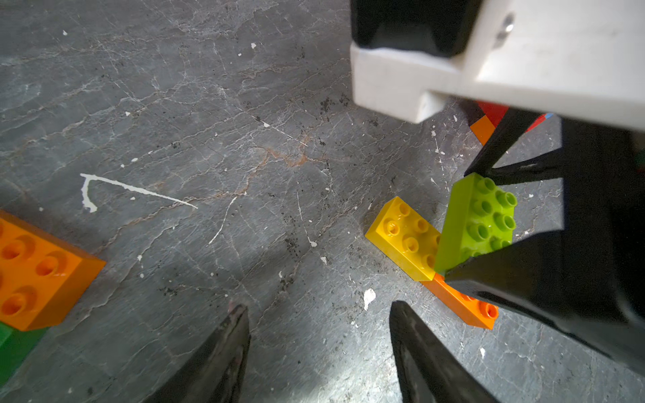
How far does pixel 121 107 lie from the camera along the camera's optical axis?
0.158 metres

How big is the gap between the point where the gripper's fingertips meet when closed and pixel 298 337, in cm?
5.5

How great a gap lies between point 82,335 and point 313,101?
0.203m

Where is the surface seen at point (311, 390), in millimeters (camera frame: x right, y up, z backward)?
(-6, -107, -130)

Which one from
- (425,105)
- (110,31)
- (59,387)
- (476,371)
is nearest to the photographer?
(425,105)

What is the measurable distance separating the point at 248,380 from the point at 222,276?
0.180ft

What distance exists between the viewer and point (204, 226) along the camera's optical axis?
0.145 meters

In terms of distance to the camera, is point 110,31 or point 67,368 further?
point 110,31

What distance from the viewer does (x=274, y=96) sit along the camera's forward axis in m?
0.191

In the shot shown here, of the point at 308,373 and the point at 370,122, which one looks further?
the point at 370,122

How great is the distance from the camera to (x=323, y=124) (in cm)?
19.3

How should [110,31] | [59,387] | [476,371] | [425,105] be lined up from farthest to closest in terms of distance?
[110,31] → [476,371] → [59,387] → [425,105]

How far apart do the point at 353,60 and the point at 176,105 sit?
158mm

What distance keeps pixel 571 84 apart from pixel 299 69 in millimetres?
195

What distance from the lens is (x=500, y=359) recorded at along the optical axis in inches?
6.29

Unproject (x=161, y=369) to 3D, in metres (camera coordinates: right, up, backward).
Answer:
(-0.084, -0.087, -0.118)

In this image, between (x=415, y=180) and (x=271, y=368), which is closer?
(x=271, y=368)

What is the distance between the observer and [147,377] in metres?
0.116

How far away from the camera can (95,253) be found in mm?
128

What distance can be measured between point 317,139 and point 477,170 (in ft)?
0.380

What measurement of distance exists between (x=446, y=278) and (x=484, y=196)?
0.056 m

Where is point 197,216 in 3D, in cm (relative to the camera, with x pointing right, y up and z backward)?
(-8.1, -1.5, -14.6)

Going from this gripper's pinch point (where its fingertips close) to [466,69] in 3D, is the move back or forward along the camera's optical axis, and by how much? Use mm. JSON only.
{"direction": "back", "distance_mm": 43}

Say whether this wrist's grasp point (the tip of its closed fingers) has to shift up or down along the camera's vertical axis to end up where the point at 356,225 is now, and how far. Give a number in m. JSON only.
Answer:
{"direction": "up", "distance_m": 0.027}

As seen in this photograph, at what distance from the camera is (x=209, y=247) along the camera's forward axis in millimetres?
142

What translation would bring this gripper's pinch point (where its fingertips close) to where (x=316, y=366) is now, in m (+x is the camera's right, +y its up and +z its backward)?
(-0.004, -0.047, -0.039)

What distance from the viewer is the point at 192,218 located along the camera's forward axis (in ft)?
0.477
